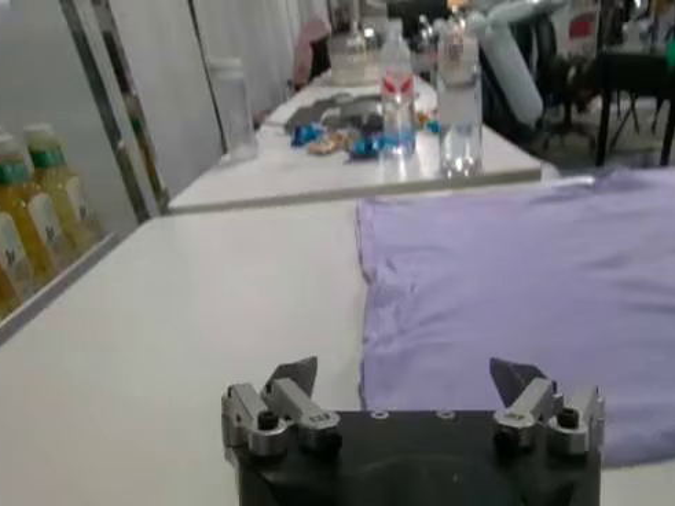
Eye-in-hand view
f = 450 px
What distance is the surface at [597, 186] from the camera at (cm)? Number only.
48.0

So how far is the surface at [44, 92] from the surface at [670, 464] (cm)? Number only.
103.3

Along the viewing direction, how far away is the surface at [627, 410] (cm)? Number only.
23.4

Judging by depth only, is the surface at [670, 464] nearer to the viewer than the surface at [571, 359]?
Yes.

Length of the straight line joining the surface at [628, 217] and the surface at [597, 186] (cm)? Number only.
8.3

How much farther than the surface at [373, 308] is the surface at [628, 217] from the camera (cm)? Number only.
5.3

